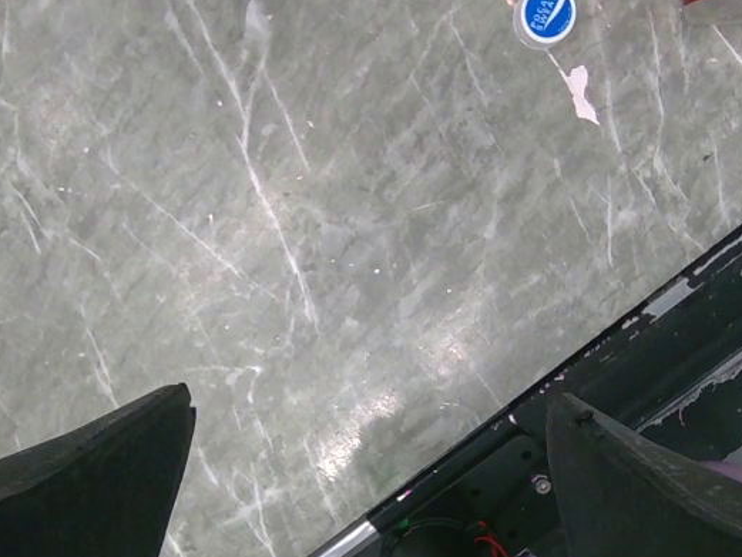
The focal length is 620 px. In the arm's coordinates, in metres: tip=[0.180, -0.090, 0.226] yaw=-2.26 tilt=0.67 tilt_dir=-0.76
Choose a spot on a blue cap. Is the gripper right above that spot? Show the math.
Blue cap: at (547, 13)
Spot straight below the gripper: (365, 281)
Gap right in the picture ≈ 0.095 m
Gap up in the picture ≈ 0.141 m
Picture right, in the arm's axes = (cos(yaw), sin(yaw)) = (cos(-2.26), sin(-2.26)) = (-0.636, -0.772)
Picture up, in the arm's axes = (-sin(yaw), cos(yaw)) = (0.772, -0.636)
Move = gap right × picture right + gap up × picture up = 0.095 × (-0.636, -0.772) + 0.141 × (0.772, -0.636) = (0.048, -0.163) m
New position = tip + move = (0.180, -0.090) + (0.048, -0.163) = (0.228, -0.253) m
Length of the move = √(0.048² + (-0.163)²) = 0.170 m
Lined up (within 0.02 m)? 0.170 ≥ 0.02, so no
